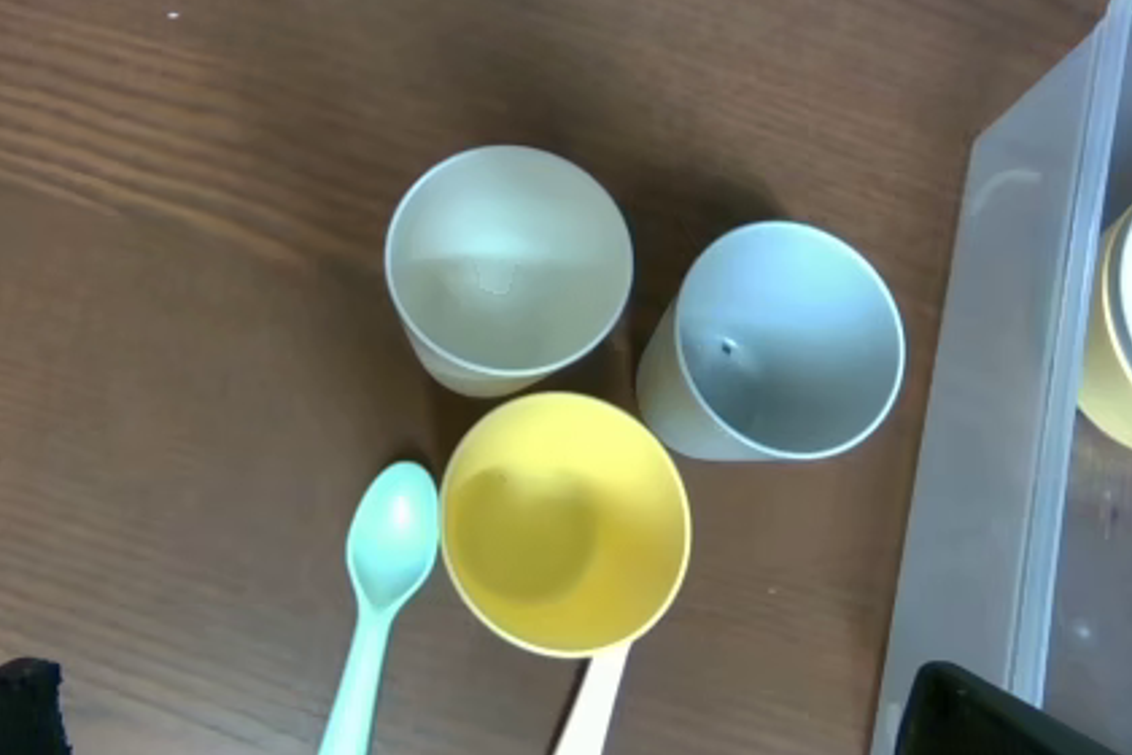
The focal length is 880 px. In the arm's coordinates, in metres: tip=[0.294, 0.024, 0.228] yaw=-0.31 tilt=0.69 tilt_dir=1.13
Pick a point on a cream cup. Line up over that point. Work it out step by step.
Cream cup: at (510, 268)
Spot straight below the gripper: (394, 636)
Gap right in the picture ≈ 0.040 m
Gap up in the picture ≈ 0.139 m
Picture right, in the arm's axes = (cos(yaw), sin(yaw)) = (cos(-0.31), sin(-0.31)) = (0.952, -0.305)
Picture up, in the arm's axes = (-sin(yaw), cos(yaw)) = (0.305, 0.952)
Move = gap right × picture right + gap up × picture up = 0.040 × (0.952, -0.305) + 0.139 × (0.305, 0.952) = (0.080, 0.120) m
Goal = tip + move = (0.294, 0.024) + (0.080, 0.120) = (0.374, 0.144) m
Distance to move = √(0.080² + 0.120²) = 0.144 m
Lined up before the move (within 0.02 m)? 0.144 ≥ 0.02, so no
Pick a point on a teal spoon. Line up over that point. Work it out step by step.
Teal spoon: at (370, 643)
Spot straight below the gripper: (394, 636)
Gap right in the picture ≈ -0.009 m
Gap up in the picture ≈ -0.002 m
Picture right, in the arm's axes = (cos(yaw), sin(yaw)) = (cos(-0.31), sin(-0.31)) = (0.952, -0.305)
Picture up, in the arm's axes = (-sin(yaw), cos(yaw)) = (0.305, 0.952)
Move = gap right × picture right + gap up × picture up = -0.009 × (0.952, -0.305) + (-0.002) × (0.305, 0.952) = (-0.009, 0.001) m
Goal = tip + move = (0.294, 0.024) + (-0.009, 0.001) = (0.285, 0.025) m
Distance to move = √((-0.009)² + 0.001²) = 0.009 m
Lined up before the move (within 0.02 m)? 0.009 < 0.02, so yes
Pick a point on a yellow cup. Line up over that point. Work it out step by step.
Yellow cup: at (564, 527)
Spot straight below the gripper: (394, 636)
Gap right in the picture ≈ 0.064 m
Gap up in the picture ≈ 0.042 m
Picture right, in the arm's axes = (cos(yaw), sin(yaw)) = (cos(-0.31), sin(-0.31)) = (0.952, -0.305)
Picture up, in the arm's axes = (-sin(yaw), cos(yaw)) = (0.305, 0.952)
Move = gap right × picture right + gap up × picture up = 0.064 × (0.952, -0.305) + 0.042 × (0.305, 0.952) = (0.074, 0.020) m
Goal = tip + move = (0.294, 0.024) + (0.074, 0.020) = (0.368, 0.044) m
Distance to move = √(0.074² + 0.020²) = 0.077 m
Lined up before the move (within 0.02 m)? 0.077 ≥ 0.02, so no
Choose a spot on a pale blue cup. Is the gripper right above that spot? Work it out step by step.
Pale blue cup: at (774, 341)
Spot straight below the gripper: (394, 636)
Gap right in the picture ≈ 0.143 m
Gap up in the picture ≈ 0.113 m
Picture right, in the arm's axes = (cos(yaw), sin(yaw)) = (cos(-0.31), sin(-0.31)) = (0.952, -0.305)
Picture up, in the arm's axes = (-sin(yaw), cos(yaw)) = (0.305, 0.952)
Move = gap right × picture right + gap up × picture up = 0.143 × (0.952, -0.305) + 0.113 × (0.305, 0.952) = (0.171, 0.064) m
Goal = tip + move = (0.294, 0.024) + (0.171, 0.064) = (0.465, 0.088) m
Distance to move = √(0.171² + 0.064²) = 0.183 m
Lined up (within 0.02 m)? 0.183 ≥ 0.02, so no
